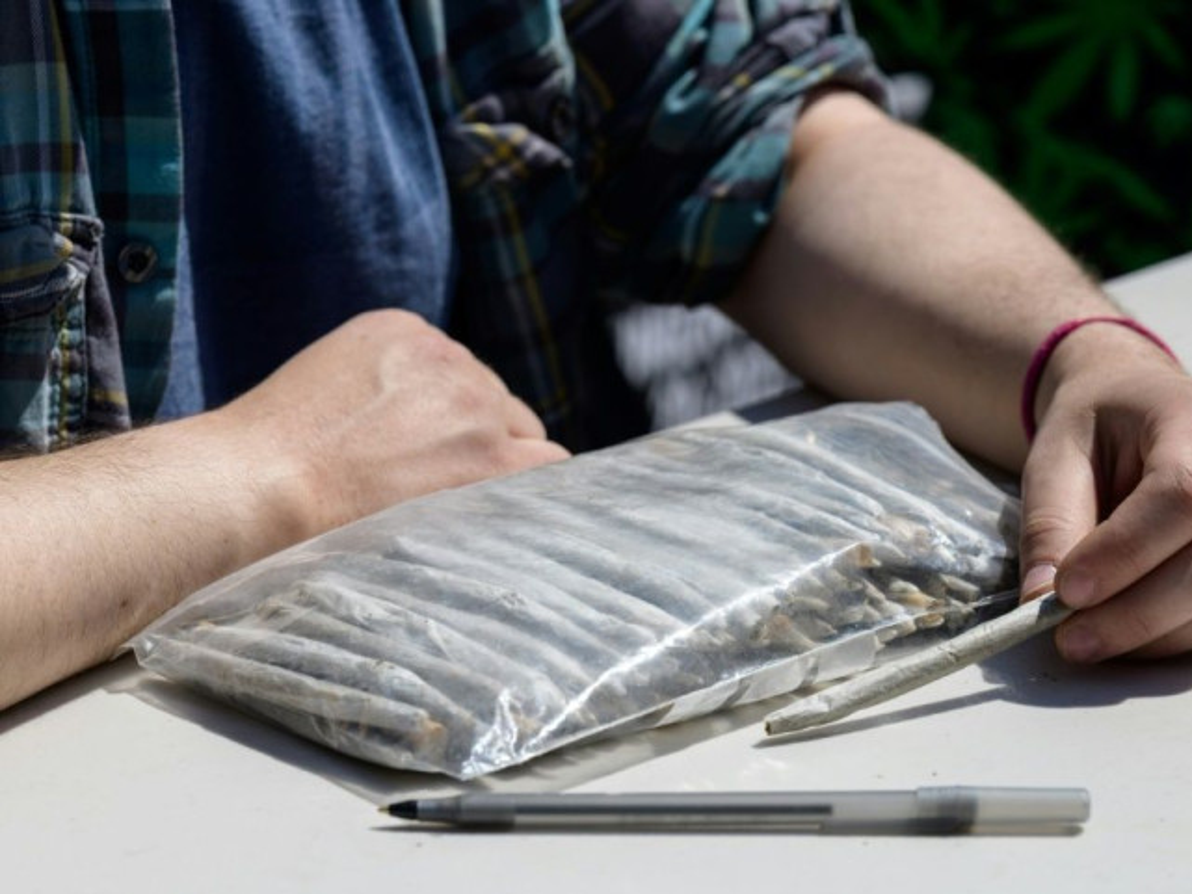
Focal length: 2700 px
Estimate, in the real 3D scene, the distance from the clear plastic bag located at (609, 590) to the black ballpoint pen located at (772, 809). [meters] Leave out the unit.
0.082
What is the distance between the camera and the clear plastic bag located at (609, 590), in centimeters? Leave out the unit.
62.3
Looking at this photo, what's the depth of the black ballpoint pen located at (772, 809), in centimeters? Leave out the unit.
56.4
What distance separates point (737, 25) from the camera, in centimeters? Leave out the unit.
89.1
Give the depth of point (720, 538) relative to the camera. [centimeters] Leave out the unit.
64.3
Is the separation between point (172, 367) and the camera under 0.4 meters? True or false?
false
